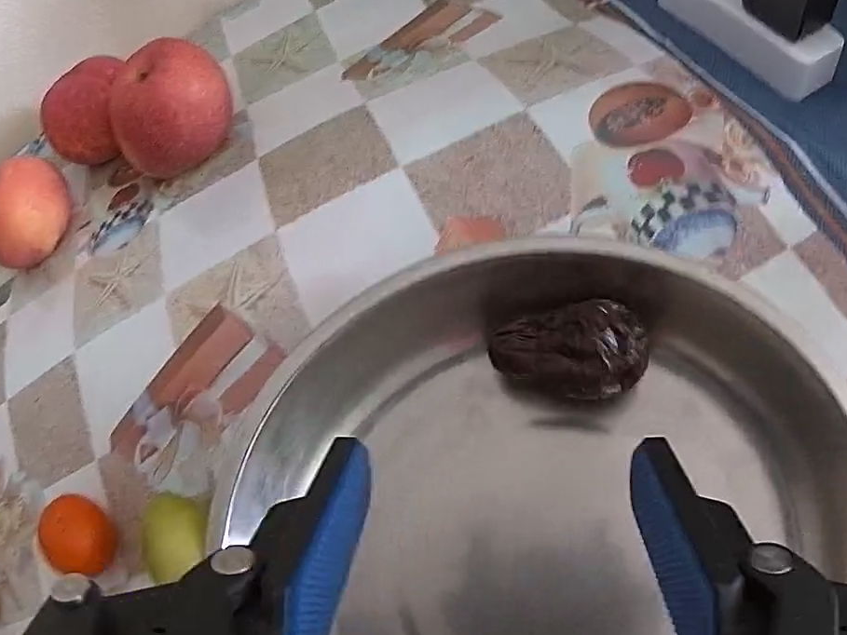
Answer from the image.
Prompt: Which vertical edge of the frame is not the closest one to the dark fruit at (568, 348), right or left?
Response: left

Prompt: If paper is unrolled rightward across the image from beyond both, which of the dark fruit at (568, 348) or the white power strip vanishes under it first?
Response: the dark fruit

Prompt: To keep the white power strip in view, which half of the photo should you cover, the right or left?
Response: left

